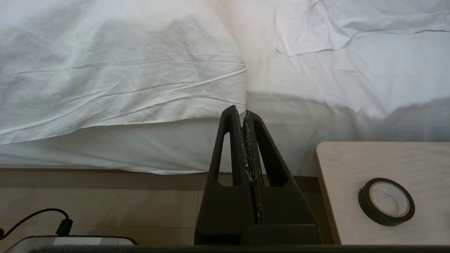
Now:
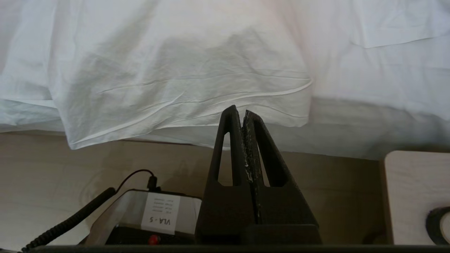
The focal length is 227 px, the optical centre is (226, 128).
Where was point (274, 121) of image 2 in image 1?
[212, 112]
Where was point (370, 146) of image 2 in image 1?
[303, 151]
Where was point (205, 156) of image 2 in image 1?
[139, 199]
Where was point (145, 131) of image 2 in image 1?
[66, 129]
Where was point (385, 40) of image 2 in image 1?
[302, 49]
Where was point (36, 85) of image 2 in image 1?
out of view
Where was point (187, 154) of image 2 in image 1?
[118, 200]
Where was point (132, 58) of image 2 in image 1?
[65, 40]
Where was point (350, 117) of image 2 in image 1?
[283, 114]
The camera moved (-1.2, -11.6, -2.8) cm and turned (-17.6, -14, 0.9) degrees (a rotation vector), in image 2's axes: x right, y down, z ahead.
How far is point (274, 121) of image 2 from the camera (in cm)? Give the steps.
Same point in image 1: (212, 112)
Lens distortion: small
Corrected for the turn = (212, 112) rotated by (17.6, 14, -0.9) degrees = (269, 37)
Parallax in y = 37 - 121 = -84 px
Pixels from centre = 37 - 128 = -91 px
Depth = (focal length * move down - pixels from centre * move ahead) / parallax = (227 * (-11.6) - (-91) * (-2.8)) / (-84) = (-2633.2 - 254.8) / (-84) = -2888 / (-84) = 34.4 cm
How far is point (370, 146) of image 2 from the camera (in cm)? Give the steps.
Same point in image 1: (303, 151)
Lens distortion: small
Corrected for the turn = (303, 151) rotated by (17.6, 14, -0.9) degrees = (374, 77)
Parallax in y = 77 - 146 = -69 px
Pixels from centre = 77 - 128 = -51 px
Depth = (focal length * move down - pixels from centre * move ahead) / parallax = (227 * (-11.6) - (-51) * (-2.8)) / (-69) = (-2633.2 - 142.8) / (-69) = -2776 / (-69) = 40.2 cm
